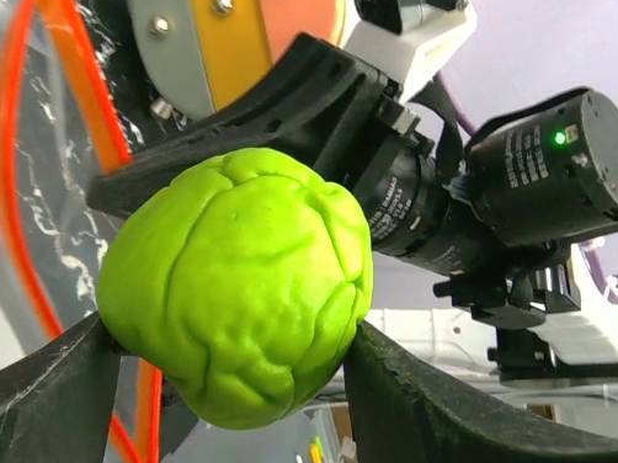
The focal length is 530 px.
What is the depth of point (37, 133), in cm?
47.2
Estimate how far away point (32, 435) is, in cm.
8.5
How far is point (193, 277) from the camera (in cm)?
11.0
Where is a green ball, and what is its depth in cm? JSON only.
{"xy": [236, 275], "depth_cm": 11.0}
